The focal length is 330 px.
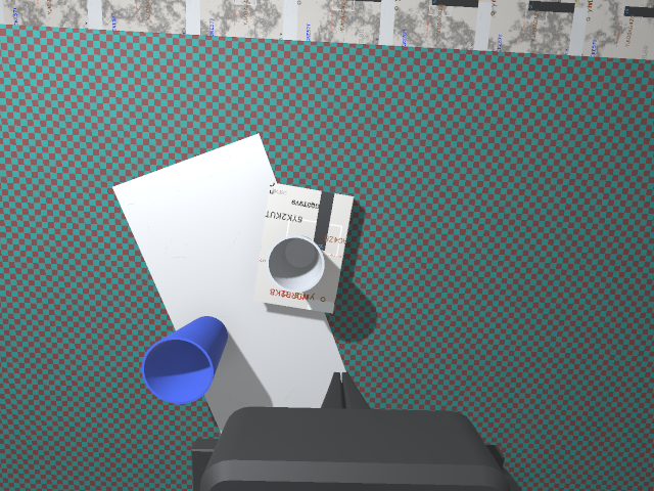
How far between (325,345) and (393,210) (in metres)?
0.235

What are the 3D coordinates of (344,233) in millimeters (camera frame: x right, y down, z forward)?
(25, -17, 461)

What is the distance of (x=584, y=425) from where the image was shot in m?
0.541

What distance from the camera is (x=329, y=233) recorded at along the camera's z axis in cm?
46.1

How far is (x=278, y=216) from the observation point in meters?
0.457

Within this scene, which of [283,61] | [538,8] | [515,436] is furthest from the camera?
[538,8]

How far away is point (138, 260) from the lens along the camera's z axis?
49.4 centimetres

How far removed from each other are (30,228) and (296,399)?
48.0 cm

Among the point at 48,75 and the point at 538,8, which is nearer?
the point at 48,75

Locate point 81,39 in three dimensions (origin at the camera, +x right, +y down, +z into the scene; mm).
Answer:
(-337, -282, 448)

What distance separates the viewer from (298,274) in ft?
1.433

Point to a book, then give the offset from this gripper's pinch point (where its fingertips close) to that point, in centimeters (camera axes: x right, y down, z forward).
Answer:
(314,223), offset (-2.5, -10.6, 28.1)

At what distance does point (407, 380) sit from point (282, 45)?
1.749 feet

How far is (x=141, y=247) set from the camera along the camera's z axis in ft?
1.608

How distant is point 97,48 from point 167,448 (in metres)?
0.616

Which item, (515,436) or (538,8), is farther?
(538,8)

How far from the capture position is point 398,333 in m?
0.515

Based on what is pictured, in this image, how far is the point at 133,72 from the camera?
1.492ft

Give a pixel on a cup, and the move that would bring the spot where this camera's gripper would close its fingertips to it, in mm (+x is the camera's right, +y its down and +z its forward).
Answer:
[295, 263], offset (-52, -50, 285)
